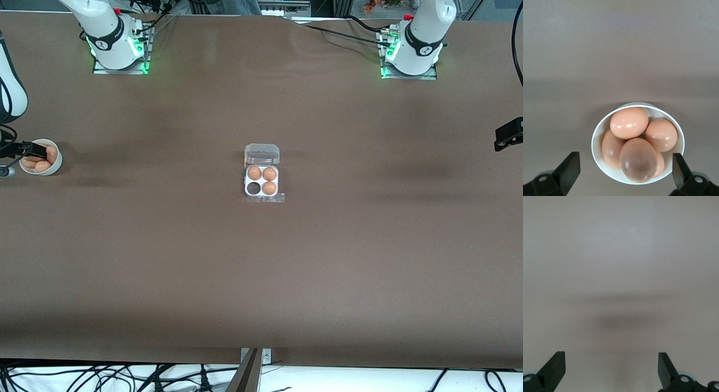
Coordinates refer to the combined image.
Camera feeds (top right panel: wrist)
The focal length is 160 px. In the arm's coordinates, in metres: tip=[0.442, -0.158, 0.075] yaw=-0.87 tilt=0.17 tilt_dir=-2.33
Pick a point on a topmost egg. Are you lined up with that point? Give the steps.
Topmost egg: pixel (637, 160)
Spot straight below the gripper: (628, 143)
Gap right in the image ≈ 0.011 m
Gap up in the image ≈ -0.008 m
Image right, in the arm's axes = (cos(yaw), sin(yaw)) = (cos(-0.87), sin(-0.87)) = (0.645, -0.764)
Image up, in the arm's axes = (-sin(yaw), cos(yaw)) = (0.764, 0.645)
Move = gap right * image right + gap up * image up = 0.011 * (0.645, -0.764) + (-0.008) * (0.764, 0.645) = (0.001, -0.014) m
New position = tip + move = (0.442, -0.158) + (0.001, -0.014) = (0.443, -0.172) m
Distance to move = sqrt(0.001^2 + (-0.014)^2) = 0.014 m
Lined up (within 0.02 m)? 0.014 < 0.02, so yes
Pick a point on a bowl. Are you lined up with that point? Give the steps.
Bowl: pixel (598, 153)
Spot straight below the gripper: (628, 143)
Gap right in the image ≈ -0.041 m
Gap up in the image ≈ -0.027 m
Image right, in the arm's axes = (cos(yaw), sin(yaw)) = (cos(-0.87), sin(-0.87)) = (0.645, -0.764)
Image up, in the arm's axes = (-sin(yaw), cos(yaw)) = (0.764, 0.645)
Move = gap right * image right + gap up * image up = -0.041 * (0.645, -0.764) + (-0.027) * (0.764, 0.645) = (-0.047, 0.014) m
New position = tip + move = (0.442, -0.158) + (-0.047, 0.014) = (0.395, -0.144) m
Distance to move = sqrt((-0.047)^2 + 0.014^2) = 0.049 m
Lined up (within 0.02 m)? 0.049 >= 0.02, so no
